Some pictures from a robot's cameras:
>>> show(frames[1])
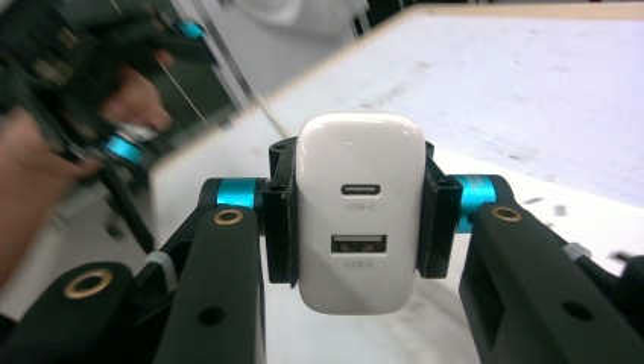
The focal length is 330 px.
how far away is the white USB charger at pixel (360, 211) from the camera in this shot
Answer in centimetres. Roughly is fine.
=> 9 centimetres
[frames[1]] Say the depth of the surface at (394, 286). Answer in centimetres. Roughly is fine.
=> 9 centimetres
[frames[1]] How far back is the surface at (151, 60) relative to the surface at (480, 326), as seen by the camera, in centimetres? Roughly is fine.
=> 17 centimetres
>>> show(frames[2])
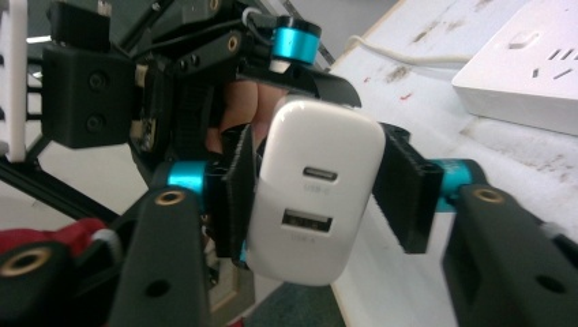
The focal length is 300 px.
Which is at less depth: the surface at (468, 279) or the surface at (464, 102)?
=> the surface at (468, 279)
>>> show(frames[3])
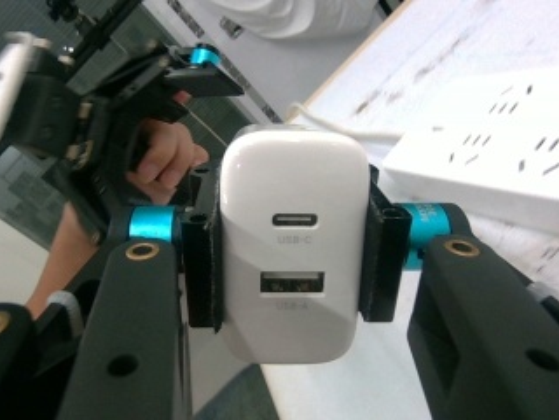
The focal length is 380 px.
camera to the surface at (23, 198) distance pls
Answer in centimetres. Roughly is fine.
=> 194 centimetres
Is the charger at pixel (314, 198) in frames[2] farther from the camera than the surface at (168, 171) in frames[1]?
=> no
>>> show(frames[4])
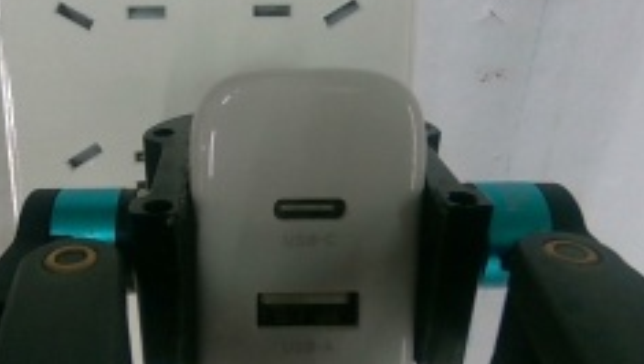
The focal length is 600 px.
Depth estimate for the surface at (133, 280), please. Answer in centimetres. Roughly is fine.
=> 8 centimetres
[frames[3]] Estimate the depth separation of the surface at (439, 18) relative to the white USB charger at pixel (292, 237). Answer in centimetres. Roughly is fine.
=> 36 centimetres
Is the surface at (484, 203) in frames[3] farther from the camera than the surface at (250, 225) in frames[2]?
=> yes
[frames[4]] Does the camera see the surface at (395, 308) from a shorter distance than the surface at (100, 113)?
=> yes
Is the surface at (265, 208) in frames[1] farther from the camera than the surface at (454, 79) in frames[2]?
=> no
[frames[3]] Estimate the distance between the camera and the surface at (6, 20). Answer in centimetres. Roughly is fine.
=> 157 centimetres
